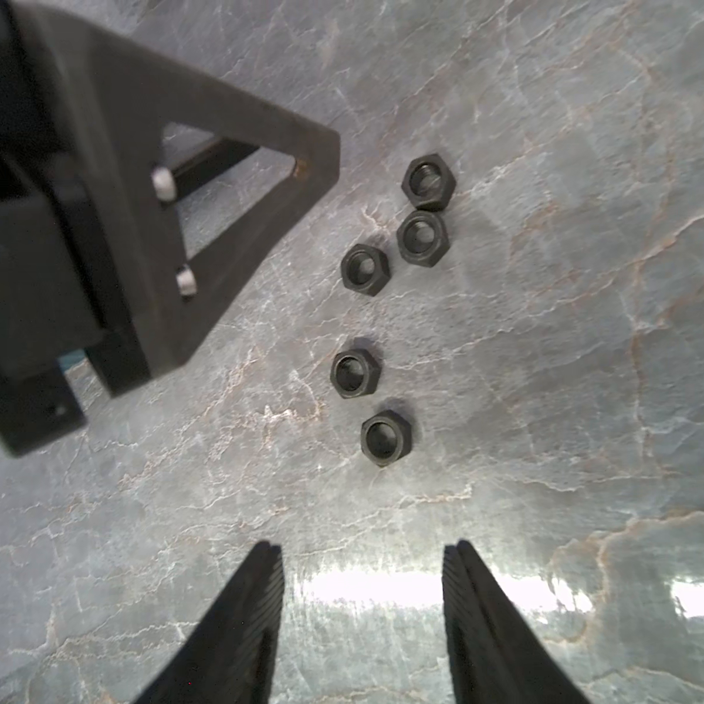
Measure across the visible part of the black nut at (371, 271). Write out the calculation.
True size ≈ 2.4 cm
Endpoints: (341, 261), (389, 277)
Apparent size = sqrt((389 - 341)^2 + (277 - 261)^2) = 51 px
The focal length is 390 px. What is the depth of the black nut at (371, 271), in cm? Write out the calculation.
Depth = focal length * true size / apparent size = 390 * 2.4 / 51 = 18.4 cm
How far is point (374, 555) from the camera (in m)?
0.183
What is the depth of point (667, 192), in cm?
14.3
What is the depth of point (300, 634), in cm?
19.7
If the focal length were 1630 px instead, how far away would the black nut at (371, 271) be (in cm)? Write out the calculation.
Depth = focal length * true size / apparent size = 1630 * 2.4 / 51 = 76.7 cm
